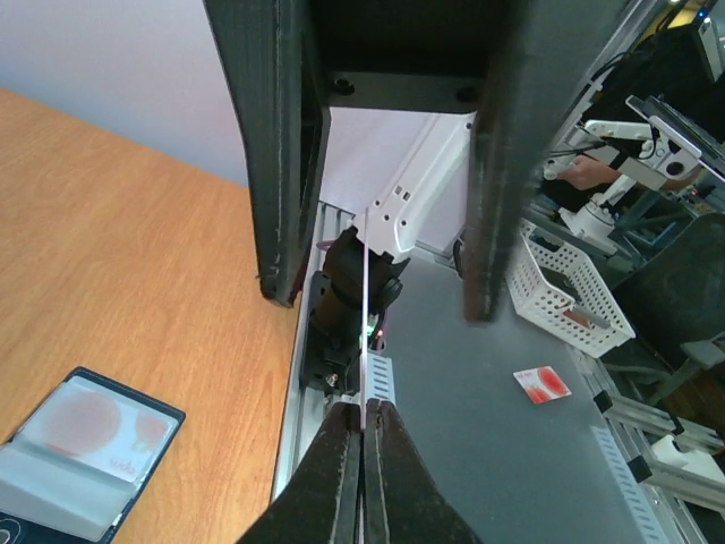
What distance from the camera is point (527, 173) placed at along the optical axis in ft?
0.28

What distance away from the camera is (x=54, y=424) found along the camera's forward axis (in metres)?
0.34

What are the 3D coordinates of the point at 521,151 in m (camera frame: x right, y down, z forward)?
(0.032, -0.023, 0.086)

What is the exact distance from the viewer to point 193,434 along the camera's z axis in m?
0.39

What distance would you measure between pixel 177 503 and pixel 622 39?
800mm

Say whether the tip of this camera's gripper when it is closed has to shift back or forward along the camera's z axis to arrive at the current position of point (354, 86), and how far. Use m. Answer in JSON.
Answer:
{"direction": "forward", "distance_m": 0.043}

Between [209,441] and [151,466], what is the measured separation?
0.179ft

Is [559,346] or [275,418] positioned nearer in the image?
[275,418]

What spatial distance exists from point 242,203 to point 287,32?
0.64 metres

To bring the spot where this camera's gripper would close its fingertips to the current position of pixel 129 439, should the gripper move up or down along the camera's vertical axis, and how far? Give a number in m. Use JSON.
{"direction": "down", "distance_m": 0.103}

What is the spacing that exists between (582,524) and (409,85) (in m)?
0.56

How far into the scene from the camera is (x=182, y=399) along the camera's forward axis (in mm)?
408

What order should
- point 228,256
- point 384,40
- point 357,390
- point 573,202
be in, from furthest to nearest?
1. point 573,202
2. point 228,256
3. point 357,390
4. point 384,40

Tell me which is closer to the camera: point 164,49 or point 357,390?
point 357,390

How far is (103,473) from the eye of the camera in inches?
12.82

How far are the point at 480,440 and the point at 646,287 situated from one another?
1.78 m

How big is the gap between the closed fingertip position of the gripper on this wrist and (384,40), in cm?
10.5

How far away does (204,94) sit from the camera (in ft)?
2.22

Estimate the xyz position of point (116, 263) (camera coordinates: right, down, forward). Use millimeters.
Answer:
(-271, -6, 492)

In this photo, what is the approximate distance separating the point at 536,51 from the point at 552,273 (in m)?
0.99

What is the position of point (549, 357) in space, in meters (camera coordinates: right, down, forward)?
(0.325, 0.151, 0.750)

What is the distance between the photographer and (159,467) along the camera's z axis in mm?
356

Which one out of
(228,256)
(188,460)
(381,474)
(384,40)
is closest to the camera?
(381,474)

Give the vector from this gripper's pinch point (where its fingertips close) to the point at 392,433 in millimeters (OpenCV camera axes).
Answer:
(5, -5, -19)

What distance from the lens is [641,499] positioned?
0.58 meters

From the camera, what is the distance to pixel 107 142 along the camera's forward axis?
2.148 ft
